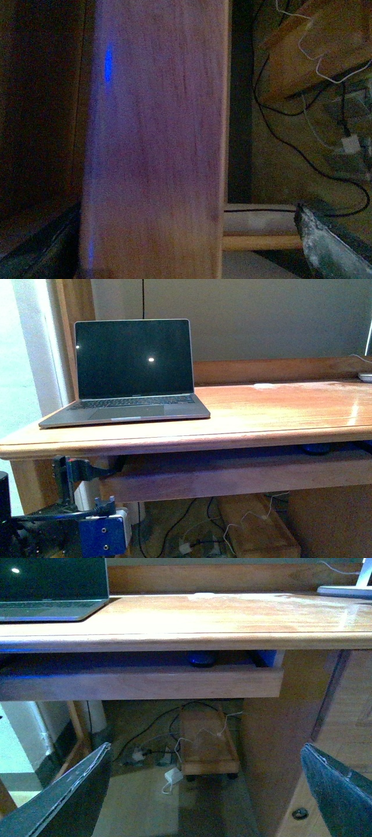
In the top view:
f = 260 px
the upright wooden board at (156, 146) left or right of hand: left
